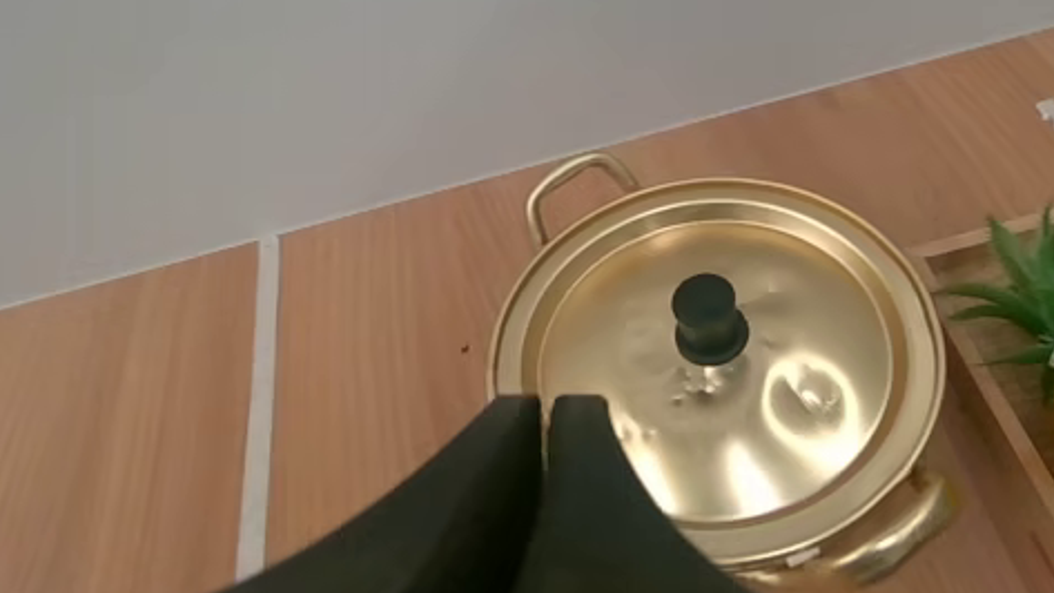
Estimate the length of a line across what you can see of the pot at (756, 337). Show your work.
Physical span ≈ 17.0 cm
Edge pixels: (503, 315), (935, 423)
Span in pixels = sqrt((935 - 503)^2 + (423 - 315)^2) = 445 px
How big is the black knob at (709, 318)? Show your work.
Physical span ≈ 3.4 cm
Edge pixels: (704, 274), (716, 364)
Span in pixels = sqrt((716 - 704)^2 + (364 - 274)^2) = 91 px
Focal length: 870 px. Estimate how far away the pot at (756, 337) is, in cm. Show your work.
Distance from the camera = focal length * physical span / span in pixels = 870 * 17.0 / 445 = 33.2 cm
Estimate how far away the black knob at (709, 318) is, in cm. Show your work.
Distance from the camera = focal length * physical span / span in pixels = 870 * 3.4 / 91 = 32.5 cm
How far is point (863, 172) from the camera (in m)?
0.48
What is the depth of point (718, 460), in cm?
30.0
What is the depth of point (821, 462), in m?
0.29
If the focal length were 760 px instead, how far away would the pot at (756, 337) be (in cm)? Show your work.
Distance from the camera = focal length * physical span / span in pixels = 760 * 17.0 / 445 = 29.0 cm
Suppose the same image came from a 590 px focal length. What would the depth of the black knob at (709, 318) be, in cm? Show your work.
Distance from the camera = focal length * physical span / span in pixels = 590 * 3.4 / 91 = 22.0 cm
